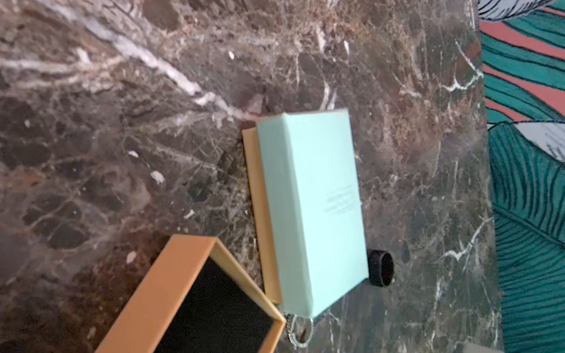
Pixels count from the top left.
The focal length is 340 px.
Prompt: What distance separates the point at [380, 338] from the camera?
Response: 10 inches

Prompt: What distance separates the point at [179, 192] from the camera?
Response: 5 inches

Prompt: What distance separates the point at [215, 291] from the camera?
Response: 4 inches

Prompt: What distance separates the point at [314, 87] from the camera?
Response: 8 inches

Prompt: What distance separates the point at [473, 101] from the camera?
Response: 19 inches

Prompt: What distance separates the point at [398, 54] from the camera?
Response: 12 inches

